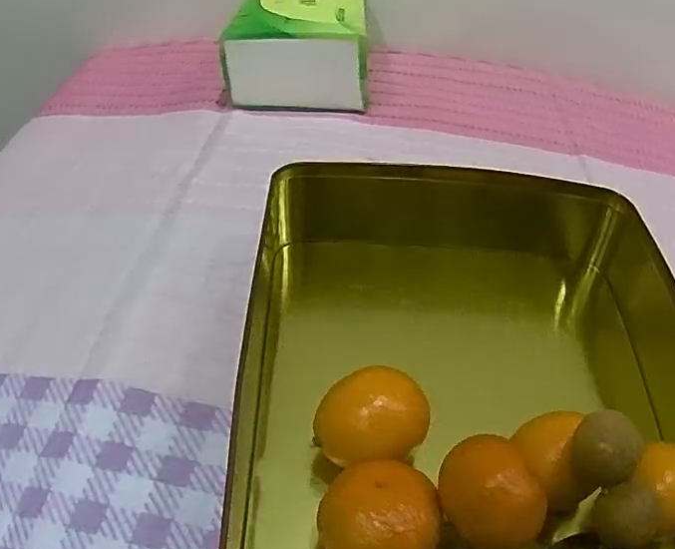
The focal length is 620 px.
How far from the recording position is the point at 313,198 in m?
0.29

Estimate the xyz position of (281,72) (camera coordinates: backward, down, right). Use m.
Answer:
(-0.412, -0.143, -0.033)

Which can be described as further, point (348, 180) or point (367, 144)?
point (367, 144)

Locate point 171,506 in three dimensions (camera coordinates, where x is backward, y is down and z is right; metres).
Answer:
(-0.204, 0.083, -0.059)

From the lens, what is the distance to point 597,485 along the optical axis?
0.580 feet

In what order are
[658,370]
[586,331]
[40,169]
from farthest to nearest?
[40,169] → [586,331] → [658,370]

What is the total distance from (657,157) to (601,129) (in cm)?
4.8

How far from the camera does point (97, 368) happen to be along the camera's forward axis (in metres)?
0.25

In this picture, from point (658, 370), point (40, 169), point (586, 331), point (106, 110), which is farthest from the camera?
point (106, 110)

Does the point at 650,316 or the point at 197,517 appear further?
the point at 650,316

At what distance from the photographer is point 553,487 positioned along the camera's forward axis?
0.609 ft

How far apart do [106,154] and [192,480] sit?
25.8cm

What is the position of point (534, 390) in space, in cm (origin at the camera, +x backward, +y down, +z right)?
(-25.0, 4.5, 8.5)

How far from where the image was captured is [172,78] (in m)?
0.48

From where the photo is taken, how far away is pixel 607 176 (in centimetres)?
38.7

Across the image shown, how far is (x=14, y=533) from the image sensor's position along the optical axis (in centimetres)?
19.1

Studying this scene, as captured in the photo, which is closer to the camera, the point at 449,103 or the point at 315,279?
the point at 315,279

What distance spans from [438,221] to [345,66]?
0.532ft

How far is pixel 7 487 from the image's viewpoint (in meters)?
0.20

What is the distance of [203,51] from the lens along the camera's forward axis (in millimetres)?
518

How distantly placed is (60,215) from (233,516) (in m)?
0.24

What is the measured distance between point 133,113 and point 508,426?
0.35 metres

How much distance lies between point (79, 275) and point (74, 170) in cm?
11.5
